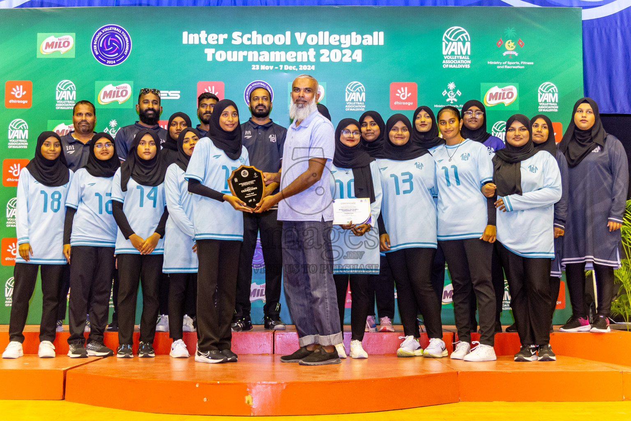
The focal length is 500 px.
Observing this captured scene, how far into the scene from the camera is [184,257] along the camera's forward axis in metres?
3.66

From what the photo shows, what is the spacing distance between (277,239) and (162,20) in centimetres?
297

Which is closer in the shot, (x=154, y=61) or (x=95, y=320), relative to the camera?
(x=95, y=320)

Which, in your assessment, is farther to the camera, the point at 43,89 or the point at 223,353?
the point at 43,89

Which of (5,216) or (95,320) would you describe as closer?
(95,320)

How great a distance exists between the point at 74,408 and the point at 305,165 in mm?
1976

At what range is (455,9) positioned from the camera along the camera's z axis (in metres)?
5.50

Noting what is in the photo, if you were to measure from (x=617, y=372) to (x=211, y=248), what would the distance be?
2.72m

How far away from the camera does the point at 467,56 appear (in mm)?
5488

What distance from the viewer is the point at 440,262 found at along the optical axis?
434 cm

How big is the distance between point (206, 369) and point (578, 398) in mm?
2318

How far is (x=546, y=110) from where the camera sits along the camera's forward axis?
18.0 ft

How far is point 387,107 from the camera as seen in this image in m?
5.50

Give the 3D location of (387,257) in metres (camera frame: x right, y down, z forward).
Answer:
(0.56, 0.37, 3.86)

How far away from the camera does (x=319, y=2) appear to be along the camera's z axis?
5770 millimetres

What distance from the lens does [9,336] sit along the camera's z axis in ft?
12.6

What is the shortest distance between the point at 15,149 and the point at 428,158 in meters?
4.45

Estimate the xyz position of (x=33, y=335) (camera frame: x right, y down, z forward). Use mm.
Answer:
(-2362, 1043, 4145)

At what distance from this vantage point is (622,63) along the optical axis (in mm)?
5684

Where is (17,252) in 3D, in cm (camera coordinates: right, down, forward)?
(-236, 33, 394)

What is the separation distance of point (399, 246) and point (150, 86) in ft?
11.3
